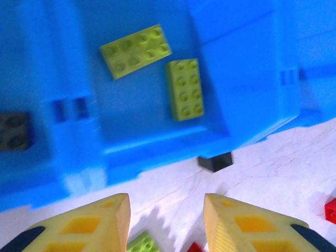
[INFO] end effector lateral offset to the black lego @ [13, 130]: left: 4.8 inches
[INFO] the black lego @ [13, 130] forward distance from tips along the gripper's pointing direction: 3.0 inches
